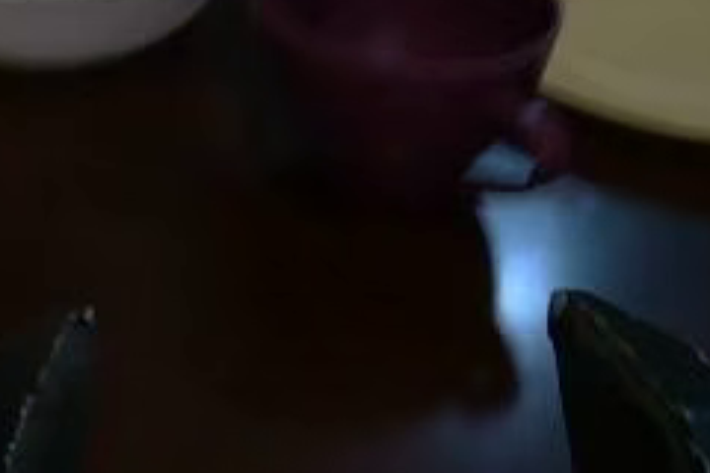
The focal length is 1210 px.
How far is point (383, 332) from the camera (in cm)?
32.5
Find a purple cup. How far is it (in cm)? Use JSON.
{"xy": [409, 36], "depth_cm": 40.2}
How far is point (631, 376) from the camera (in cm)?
9.1
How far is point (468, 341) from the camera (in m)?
0.323
